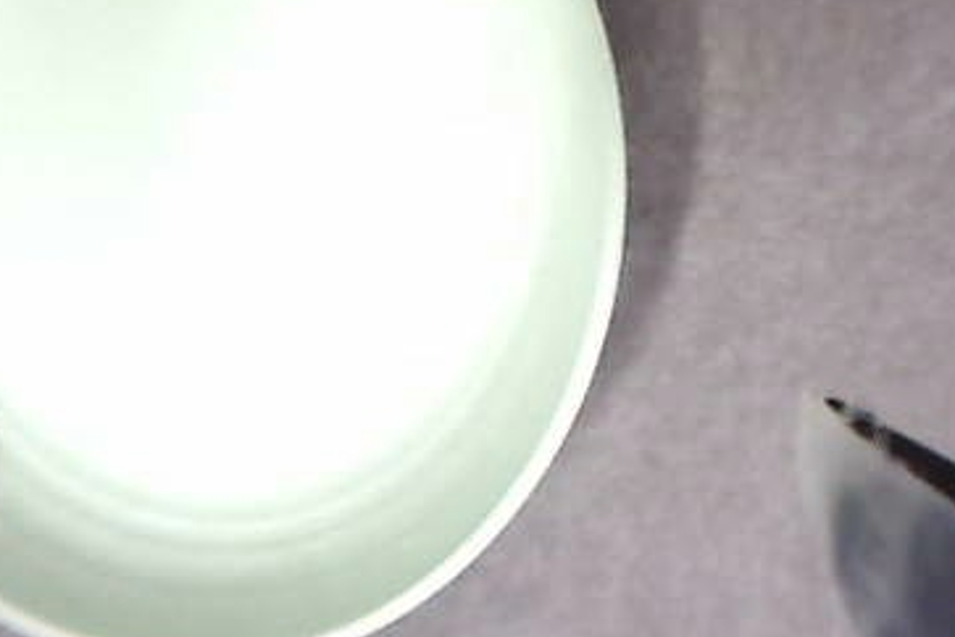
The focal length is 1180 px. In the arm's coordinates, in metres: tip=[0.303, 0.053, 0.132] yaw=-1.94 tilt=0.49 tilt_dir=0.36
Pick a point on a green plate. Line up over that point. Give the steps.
Green plate: pixel (193, 159)
Going straight down, the gripper lands at: (626, 333)
Error right in the picture ~ -0.098 m
Error up in the picture ~ 0.034 m
Picture right, in the arm's axes = (cos(yaw), sin(yaw)) = (cos(-1.94), sin(-1.94)) = (-0.361, -0.933)
Picture up, in the arm's axes = (-sin(yaw), cos(yaw)) = (0.933, -0.361)
Move = error right * picture right + error up * picture up = -0.098 * (-0.361, -0.933) + 0.034 * (0.933, -0.361) = (0.067, 0.079) m
Goal = tip + move = (0.303, 0.053) + (0.067, 0.079) = (0.370, 0.132) m
Length of the move = sqrt(0.067**2 + 0.079**2) = 0.104 m
Lined up before moving (within 0.02 m)? 0.104 >= 0.02, so no
